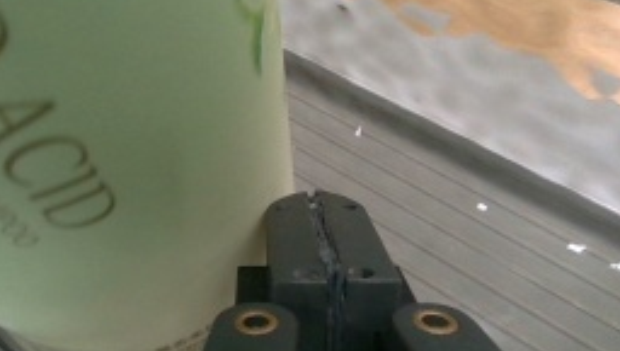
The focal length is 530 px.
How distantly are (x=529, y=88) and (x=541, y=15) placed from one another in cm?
2.8

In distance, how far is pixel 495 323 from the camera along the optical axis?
0.554 feet

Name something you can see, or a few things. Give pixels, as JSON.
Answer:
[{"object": "pale green shampoo bottle", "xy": [20, 98]}]

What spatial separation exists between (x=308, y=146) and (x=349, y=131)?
0.017m

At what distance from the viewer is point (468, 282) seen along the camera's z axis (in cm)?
17.6

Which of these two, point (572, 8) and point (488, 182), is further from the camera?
point (488, 182)

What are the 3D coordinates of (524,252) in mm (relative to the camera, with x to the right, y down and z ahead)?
(71, 26, 182)

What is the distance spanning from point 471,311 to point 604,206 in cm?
6.2

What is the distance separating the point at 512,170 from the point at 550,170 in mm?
13

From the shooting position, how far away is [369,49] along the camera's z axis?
0.206 meters

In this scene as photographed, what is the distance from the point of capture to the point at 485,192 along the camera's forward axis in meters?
0.194

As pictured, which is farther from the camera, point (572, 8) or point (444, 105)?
point (444, 105)

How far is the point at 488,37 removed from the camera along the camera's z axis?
16.9 cm

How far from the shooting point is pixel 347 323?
79mm

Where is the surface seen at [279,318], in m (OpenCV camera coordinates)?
(-0.004, 0.020, 0.071)

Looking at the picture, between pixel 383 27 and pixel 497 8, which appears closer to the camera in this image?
pixel 497 8

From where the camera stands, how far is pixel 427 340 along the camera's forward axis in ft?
0.222

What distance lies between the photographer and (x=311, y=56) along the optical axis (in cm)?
22.9
